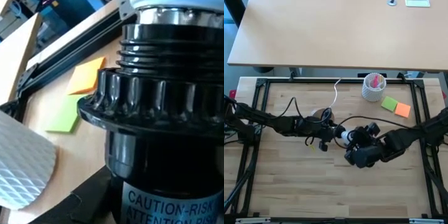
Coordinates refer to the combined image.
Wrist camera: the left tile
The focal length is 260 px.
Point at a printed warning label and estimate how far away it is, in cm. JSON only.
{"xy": [160, 217], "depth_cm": 7.2}
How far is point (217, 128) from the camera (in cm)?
6.1
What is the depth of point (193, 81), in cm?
6.6
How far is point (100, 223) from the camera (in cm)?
6.7
